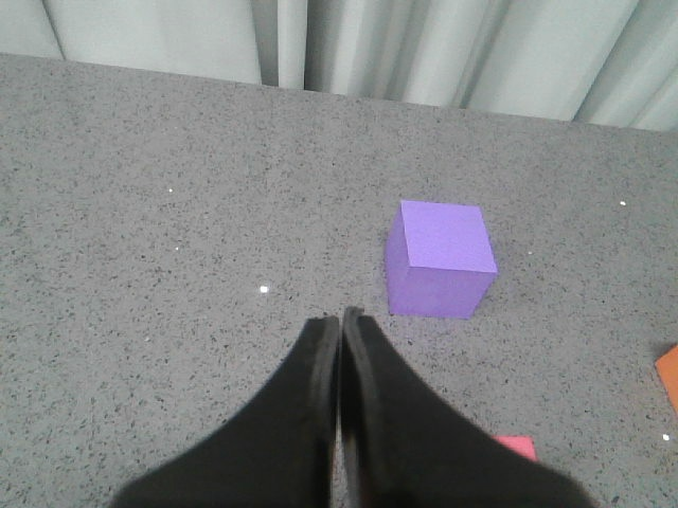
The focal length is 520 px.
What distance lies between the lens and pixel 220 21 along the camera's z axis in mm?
502

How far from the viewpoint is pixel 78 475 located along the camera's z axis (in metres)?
0.29

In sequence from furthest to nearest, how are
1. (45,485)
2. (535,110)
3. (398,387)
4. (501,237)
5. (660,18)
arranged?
1. (535,110)
2. (660,18)
3. (501,237)
4. (45,485)
5. (398,387)

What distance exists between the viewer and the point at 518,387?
0.36 meters

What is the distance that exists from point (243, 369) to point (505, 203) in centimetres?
28.4

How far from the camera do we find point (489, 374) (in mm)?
364

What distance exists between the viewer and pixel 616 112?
1.912 feet

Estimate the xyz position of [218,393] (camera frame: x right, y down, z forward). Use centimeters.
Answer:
(-7.6, 10.3, 32.9)

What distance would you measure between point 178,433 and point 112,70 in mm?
378

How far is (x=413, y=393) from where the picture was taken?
0.08 m

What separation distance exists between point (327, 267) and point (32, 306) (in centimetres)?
20.5

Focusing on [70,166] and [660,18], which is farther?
[660,18]

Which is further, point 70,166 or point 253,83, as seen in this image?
point 253,83

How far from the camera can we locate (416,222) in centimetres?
36.7

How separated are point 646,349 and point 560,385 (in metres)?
0.09

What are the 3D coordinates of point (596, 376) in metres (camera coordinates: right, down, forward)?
(0.184, 0.105, 0.376)

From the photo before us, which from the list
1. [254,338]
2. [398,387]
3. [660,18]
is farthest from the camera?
[660,18]

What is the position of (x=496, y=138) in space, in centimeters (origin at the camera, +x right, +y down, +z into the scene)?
(16.4, -9.7, 54.6)

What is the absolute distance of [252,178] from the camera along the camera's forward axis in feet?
1.50

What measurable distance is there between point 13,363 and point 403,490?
0.34 meters

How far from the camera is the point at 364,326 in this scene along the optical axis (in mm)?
108

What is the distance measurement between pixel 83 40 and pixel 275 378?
539mm

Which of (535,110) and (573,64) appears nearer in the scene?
(573,64)
